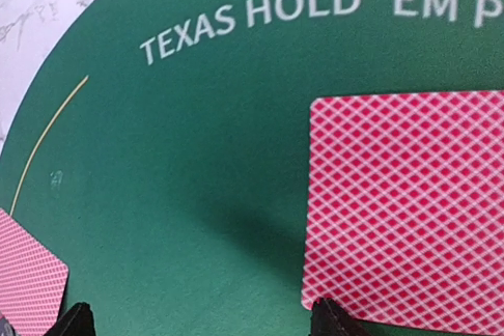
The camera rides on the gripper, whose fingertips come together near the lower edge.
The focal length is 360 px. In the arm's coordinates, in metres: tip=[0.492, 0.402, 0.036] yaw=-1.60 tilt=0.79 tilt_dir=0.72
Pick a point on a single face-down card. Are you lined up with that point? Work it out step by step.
Single face-down card: at (427, 212)
Where the gripper would land if it went straight down: (238, 302)
Gap right in the image ≈ 0.058 m
Gap up in the image ≈ 0.032 m
Image right, in the arm's axes = (cos(yaw), sin(yaw)) = (cos(-1.60), sin(-1.60)) = (-0.029, -1.000)
Image up, in the arm's axes = (-sin(yaw), cos(yaw)) = (1.000, -0.029)
Move = gap right × image right + gap up × image up = 0.058 × (-0.029, -1.000) + 0.032 × (1.000, -0.029) = (0.030, -0.059) m
Target = tip + move = (0.492, 0.402) + (0.030, -0.059) = (0.522, 0.343) m
Length of the move = √(0.030² + (-0.059)²) = 0.066 m
Lined up (within 0.02 m)? 0.066 ≥ 0.02, so no
